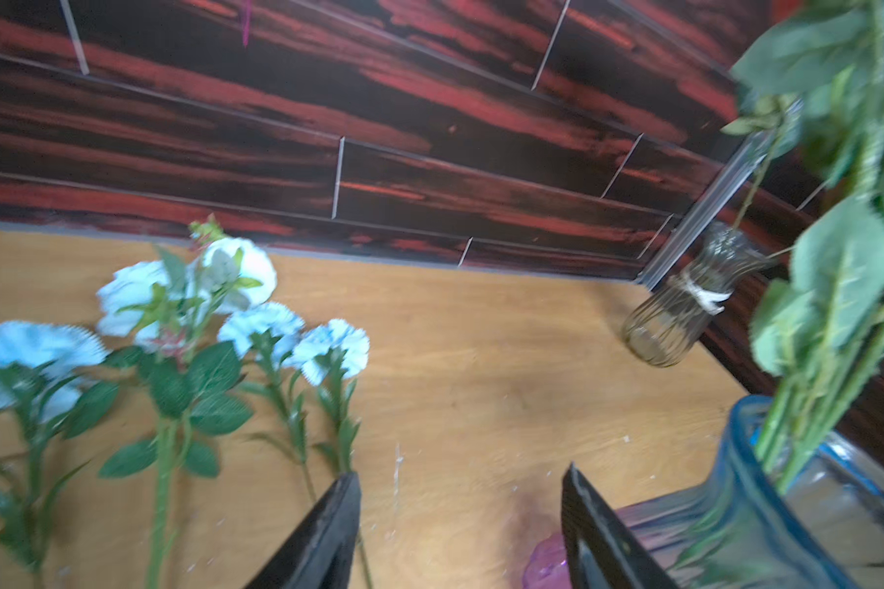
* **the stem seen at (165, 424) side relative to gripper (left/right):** Left.
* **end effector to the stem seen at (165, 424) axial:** 0.109 m.
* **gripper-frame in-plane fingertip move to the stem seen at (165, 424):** 0.205 m left, 0.092 m down.
